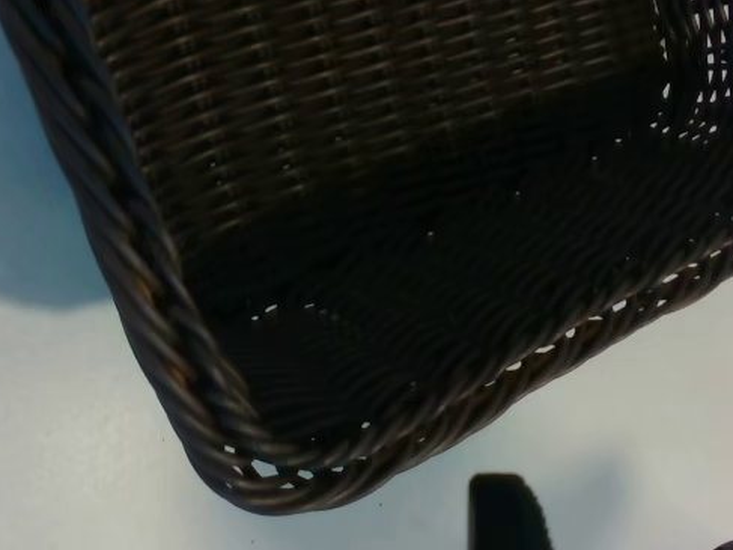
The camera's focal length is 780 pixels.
**Question:** What's the 3D distance the spot at [381, 516] to the spot at [2, 395]? Measure in m. Reply in plain English.
**Answer:** Between the spot at [381, 516] and the spot at [2, 395], the distance is 0.112 meters.

**Question:** What's the 3D distance the spot at [614, 294] to the spot at [337, 92]? Measure in m. Reply in plain English.
**Answer:** Between the spot at [614, 294] and the spot at [337, 92], the distance is 0.077 meters.

**Question:** What's the 3D distance the spot at [169, 297] to the spot at [682, 6]? Measure in m. Reply in plain English.
**Answer:** Between the spot at [169, 297] and the spot at [682, 6], the distance is 0.169 meters.

